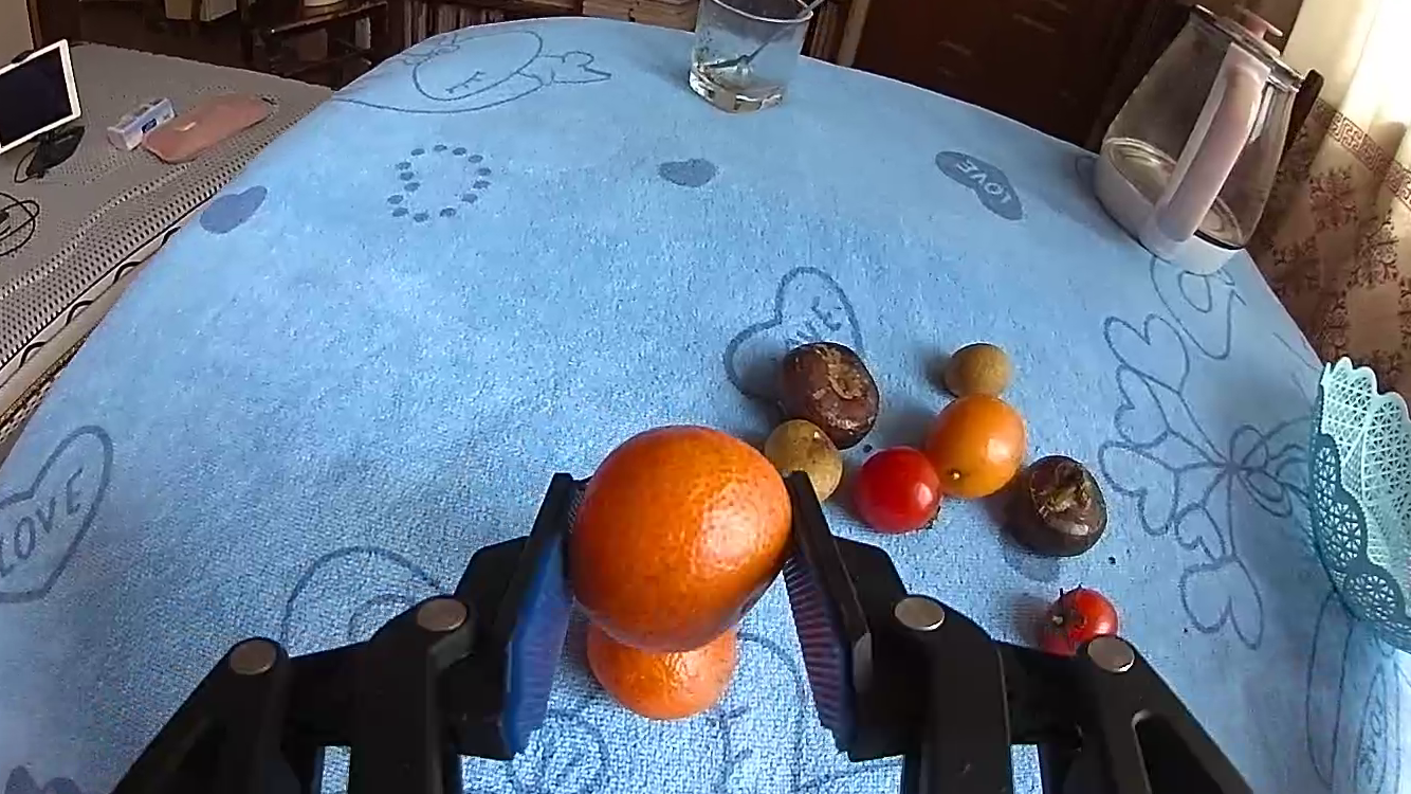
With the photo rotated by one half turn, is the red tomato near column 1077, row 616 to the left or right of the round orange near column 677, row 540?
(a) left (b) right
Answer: a
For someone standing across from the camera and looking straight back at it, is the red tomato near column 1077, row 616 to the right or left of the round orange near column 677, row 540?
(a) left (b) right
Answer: a
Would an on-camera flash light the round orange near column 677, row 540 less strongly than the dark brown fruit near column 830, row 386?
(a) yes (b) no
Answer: b
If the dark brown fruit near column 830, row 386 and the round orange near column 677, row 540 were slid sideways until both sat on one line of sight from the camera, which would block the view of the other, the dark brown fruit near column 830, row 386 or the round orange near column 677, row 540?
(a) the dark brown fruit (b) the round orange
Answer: b
